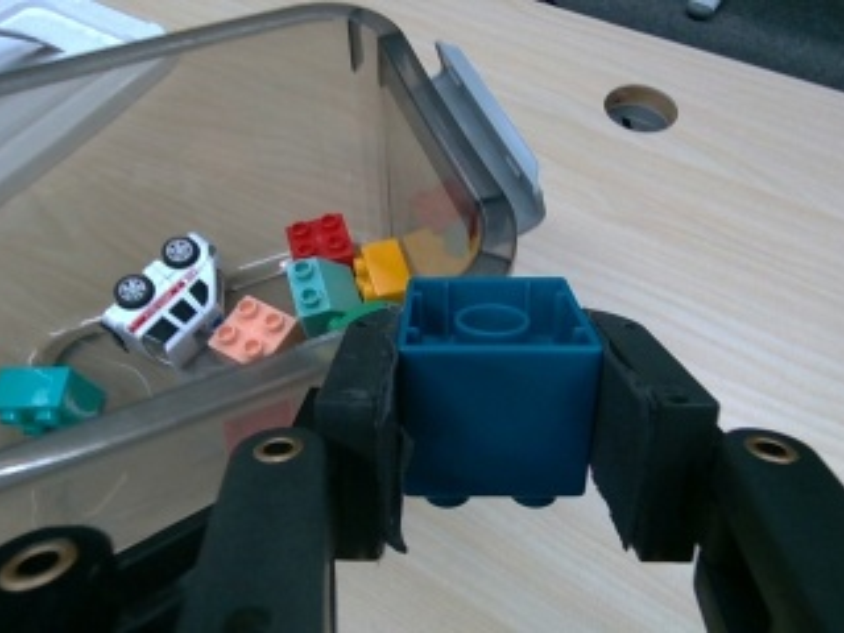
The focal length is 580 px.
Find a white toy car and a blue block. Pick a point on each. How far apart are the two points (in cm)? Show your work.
White toy car: pixel (164, 309), depth ≈ 26.3 cm
Blue block: pixel (499, 349), depth ≈ 8.7 cm
Difference across the image ≈ 13.7 cm
Depth difference = 26.3 − 8.7 = 17.6 cm
Total distance = √(difference across the image² + depth difference²) = √(13.7² + 17.6²) = 22.3 cm
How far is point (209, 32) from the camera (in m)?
0.23
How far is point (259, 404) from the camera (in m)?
0.15
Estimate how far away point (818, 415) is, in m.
0.28
